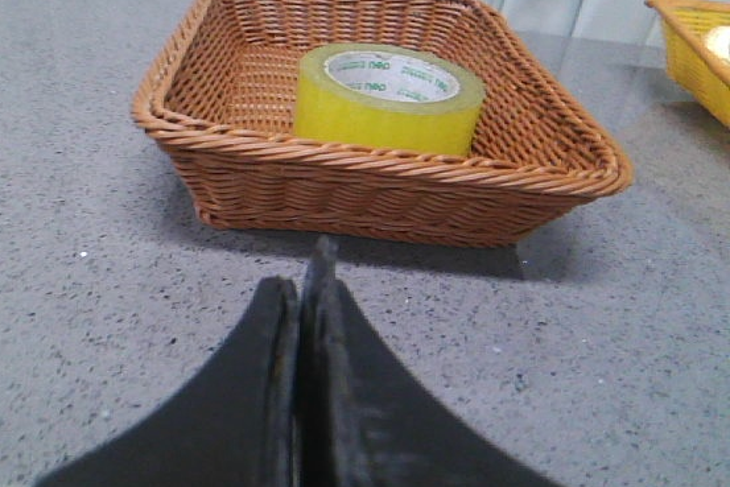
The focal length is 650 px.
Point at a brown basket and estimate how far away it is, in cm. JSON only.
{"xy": [215, 100], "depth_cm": 42.7}
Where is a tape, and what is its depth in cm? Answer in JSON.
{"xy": [382, 81], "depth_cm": 42.6}
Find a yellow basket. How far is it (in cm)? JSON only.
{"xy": [693, 65], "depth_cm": 55.8}
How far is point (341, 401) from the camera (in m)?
0.077
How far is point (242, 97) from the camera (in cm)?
46.9
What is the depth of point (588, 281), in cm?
33.6
